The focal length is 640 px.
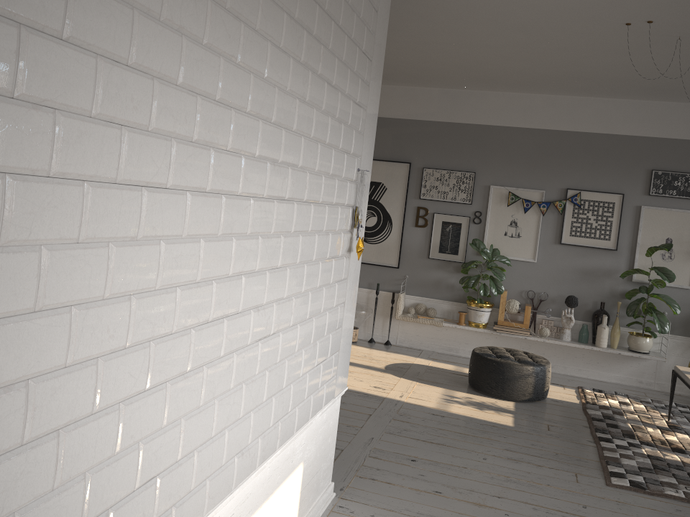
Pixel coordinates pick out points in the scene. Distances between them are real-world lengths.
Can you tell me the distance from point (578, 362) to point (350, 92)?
5.20 m

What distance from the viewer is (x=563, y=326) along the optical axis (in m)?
6.78

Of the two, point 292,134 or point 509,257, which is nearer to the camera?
point 292,134

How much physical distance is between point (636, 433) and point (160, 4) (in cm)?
502

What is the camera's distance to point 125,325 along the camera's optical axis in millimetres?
1387

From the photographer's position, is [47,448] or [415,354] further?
[415,354]

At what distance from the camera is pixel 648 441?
4.96m

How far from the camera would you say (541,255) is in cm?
698

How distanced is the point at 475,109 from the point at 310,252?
5.10 metres

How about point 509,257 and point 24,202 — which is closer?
point 24,202

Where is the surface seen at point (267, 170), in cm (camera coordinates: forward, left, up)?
(202, 25, 28)

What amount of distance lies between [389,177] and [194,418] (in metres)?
5.85

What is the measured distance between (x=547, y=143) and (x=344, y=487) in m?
4.70

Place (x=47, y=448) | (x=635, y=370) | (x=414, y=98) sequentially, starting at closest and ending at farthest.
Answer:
(x=47, y=448), (x=635, y=370), (x=414, y=98)

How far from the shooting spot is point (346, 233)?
9.94ft

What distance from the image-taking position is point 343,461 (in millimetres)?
3960

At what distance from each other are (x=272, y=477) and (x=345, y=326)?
906mm

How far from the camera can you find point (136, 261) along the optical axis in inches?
54.7

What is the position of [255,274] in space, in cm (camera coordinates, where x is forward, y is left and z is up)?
(204, 29, -5)

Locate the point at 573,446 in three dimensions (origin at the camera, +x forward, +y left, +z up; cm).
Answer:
(472, -166, -136)

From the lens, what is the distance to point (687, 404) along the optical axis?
629 cm

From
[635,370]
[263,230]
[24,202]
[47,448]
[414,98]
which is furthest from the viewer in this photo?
[414,98]

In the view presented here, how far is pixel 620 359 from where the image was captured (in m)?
6.83
